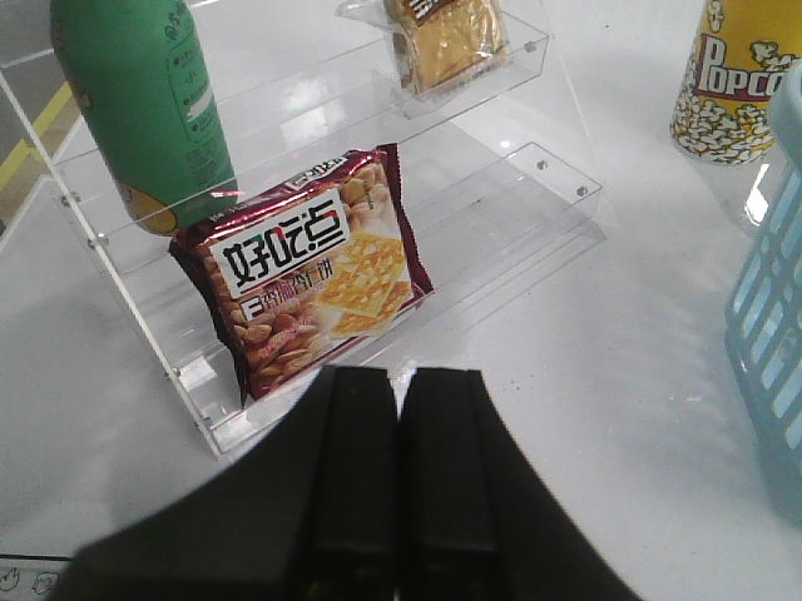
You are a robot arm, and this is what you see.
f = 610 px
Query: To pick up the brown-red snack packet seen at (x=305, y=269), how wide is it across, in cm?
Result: 13.6 cm
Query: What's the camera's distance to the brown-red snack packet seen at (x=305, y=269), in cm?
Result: 35.9 cm
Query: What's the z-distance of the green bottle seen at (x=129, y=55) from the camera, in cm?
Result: 28.1 cm
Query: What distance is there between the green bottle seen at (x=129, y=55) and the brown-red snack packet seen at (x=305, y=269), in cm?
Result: 14.1 cm
